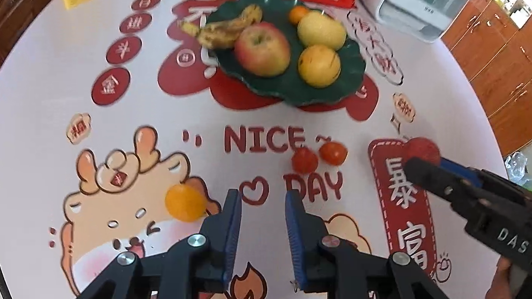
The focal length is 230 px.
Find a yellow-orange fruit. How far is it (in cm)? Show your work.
Pixel: (319, 66)
Edge pixels: (300, 54), (337, 78)
Apparent span = √((337 - 300)² + (78 - 54)²) = 44 px
True span ≈ 5.3 cm
Depth = focal length · true span / apparent span = 230 · 5.3 / 44 = 27.7 cm
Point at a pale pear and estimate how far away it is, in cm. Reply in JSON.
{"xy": [322, 32], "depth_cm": 28.8}
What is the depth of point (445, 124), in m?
0.344
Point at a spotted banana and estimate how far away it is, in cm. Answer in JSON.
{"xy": [228, 29], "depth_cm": 25.8}
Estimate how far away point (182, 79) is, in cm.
26.9
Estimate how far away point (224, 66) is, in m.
0.256
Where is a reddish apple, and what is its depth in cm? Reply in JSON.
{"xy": [263, 50], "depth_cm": 24.0}
